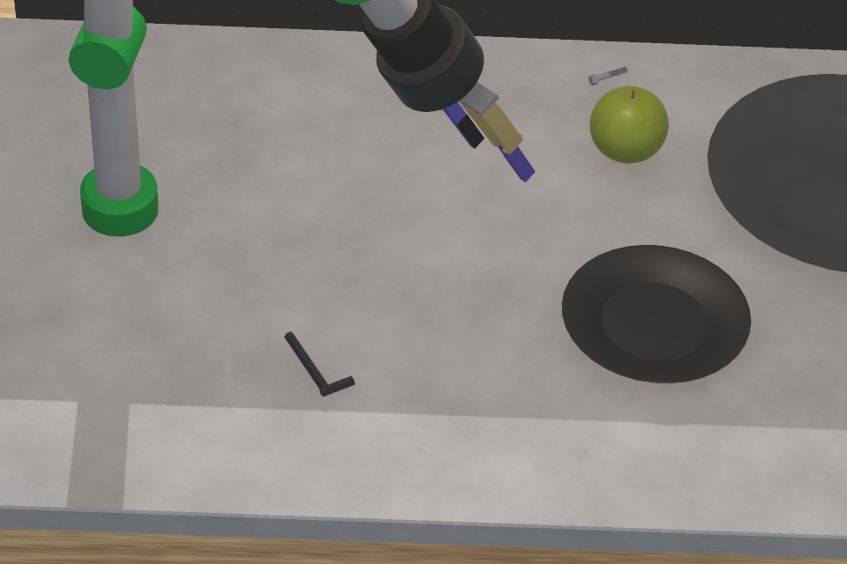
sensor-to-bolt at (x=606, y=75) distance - 8ft
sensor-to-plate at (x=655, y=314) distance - 7ft
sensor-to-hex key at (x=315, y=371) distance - 7ft
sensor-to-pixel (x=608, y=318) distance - 7ft
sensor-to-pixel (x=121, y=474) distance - 6ft
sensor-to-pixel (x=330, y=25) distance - 9ft
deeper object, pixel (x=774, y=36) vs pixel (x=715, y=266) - pixel (x=774, y=36)
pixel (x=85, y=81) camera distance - 7ft
